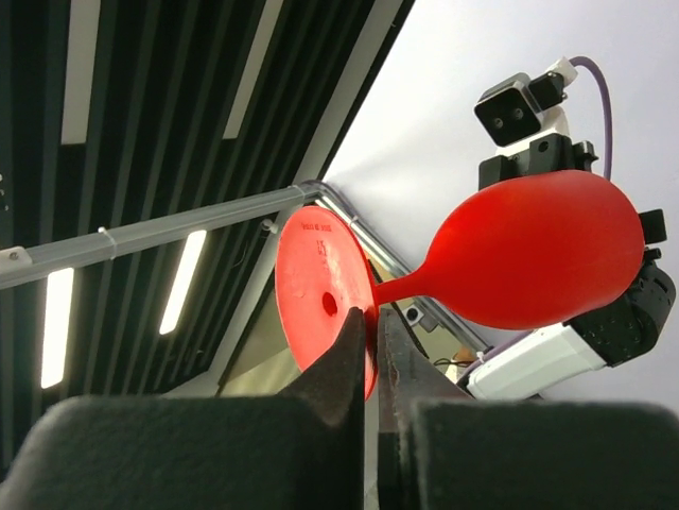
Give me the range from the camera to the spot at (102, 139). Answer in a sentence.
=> Relative to the camera, the spot at (102, 139) sits at a depth of 195 cm.
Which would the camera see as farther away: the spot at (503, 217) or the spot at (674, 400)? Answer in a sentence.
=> For the spot at (503, 217) versus the spot at (674, 400), the deeper object is the spot at (674, 400).
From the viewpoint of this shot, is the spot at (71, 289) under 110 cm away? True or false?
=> false
